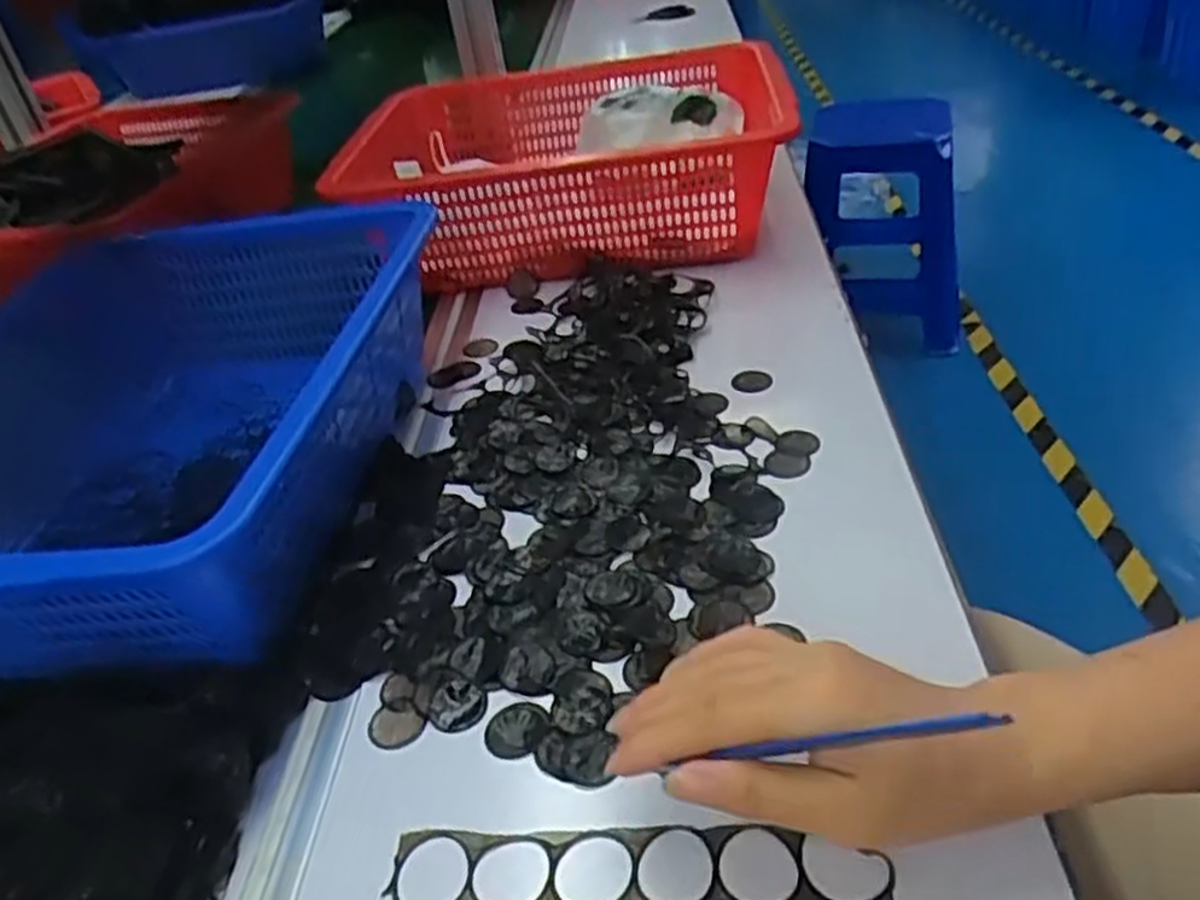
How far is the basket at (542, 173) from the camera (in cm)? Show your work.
Edges: (316, 189), (802, 124)
Actual size ≈ 45.6 cm
Apparent size = √((802 - 316)² + (189 - 124)²) = 490 px
Focal length ≈ 910 px
Depth = focal length × actual size / apparent size = 910 × 45.6 / 490 = 84.7 cm
